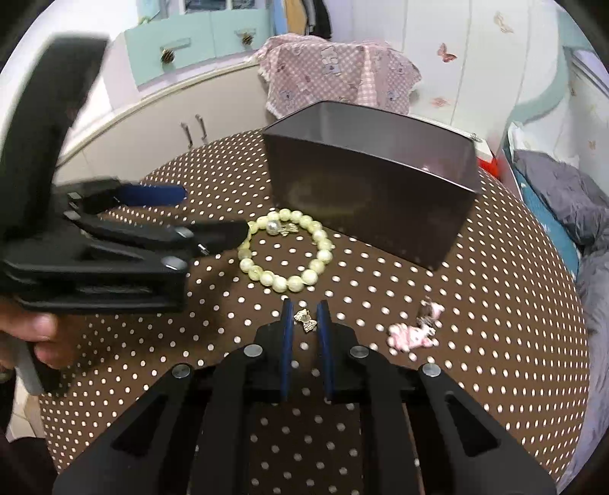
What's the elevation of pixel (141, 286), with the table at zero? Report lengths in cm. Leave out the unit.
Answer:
6.6
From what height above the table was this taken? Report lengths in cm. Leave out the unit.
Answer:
12.5
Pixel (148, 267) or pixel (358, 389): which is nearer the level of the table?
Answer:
pixel (358, 389)
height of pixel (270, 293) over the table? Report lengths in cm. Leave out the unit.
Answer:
0.0
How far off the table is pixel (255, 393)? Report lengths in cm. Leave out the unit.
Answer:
4.6
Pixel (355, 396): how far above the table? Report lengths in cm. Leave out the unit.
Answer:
4.2
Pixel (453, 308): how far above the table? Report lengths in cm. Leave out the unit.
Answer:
0.0
